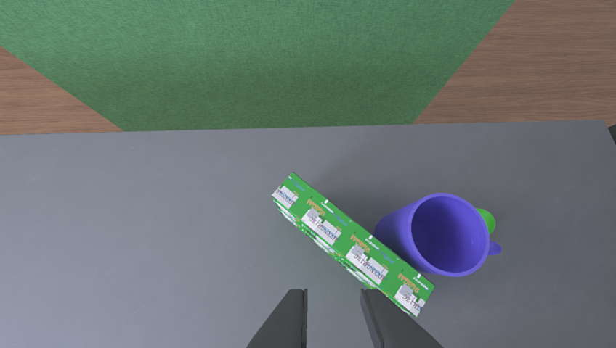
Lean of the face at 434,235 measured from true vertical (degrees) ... 0
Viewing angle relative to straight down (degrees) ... 18
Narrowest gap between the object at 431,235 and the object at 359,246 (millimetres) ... 8
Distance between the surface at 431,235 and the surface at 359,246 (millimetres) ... 144
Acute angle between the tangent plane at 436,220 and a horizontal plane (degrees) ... 90
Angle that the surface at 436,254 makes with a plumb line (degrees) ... 0
